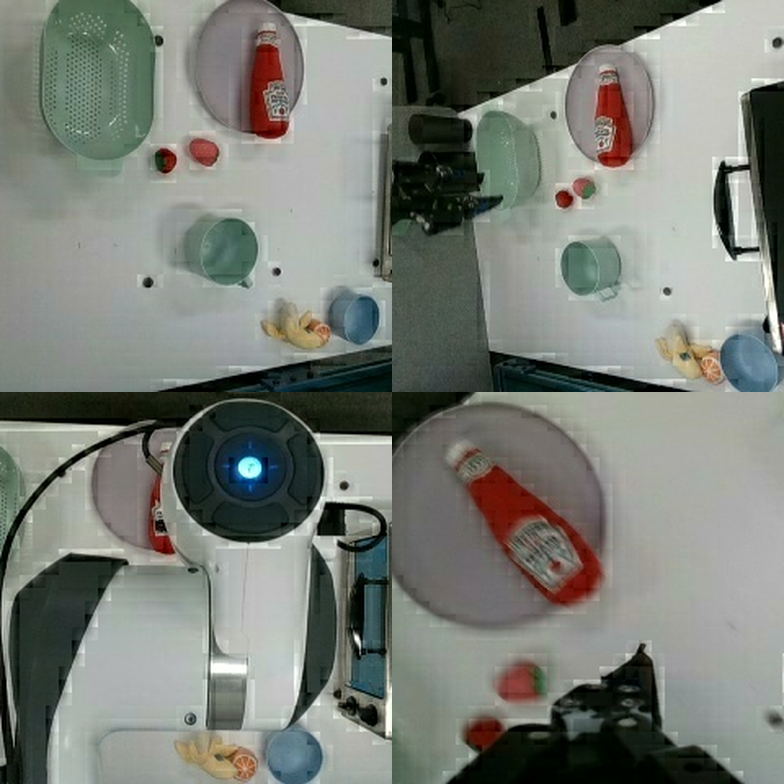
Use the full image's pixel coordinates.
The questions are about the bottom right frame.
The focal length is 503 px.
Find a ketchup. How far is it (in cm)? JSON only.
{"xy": [525, 539], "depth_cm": 51.9}
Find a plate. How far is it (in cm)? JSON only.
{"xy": [425, 529], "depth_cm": 53.4}
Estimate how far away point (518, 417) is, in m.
0.541
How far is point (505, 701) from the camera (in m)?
0.558
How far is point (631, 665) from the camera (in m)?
0.147
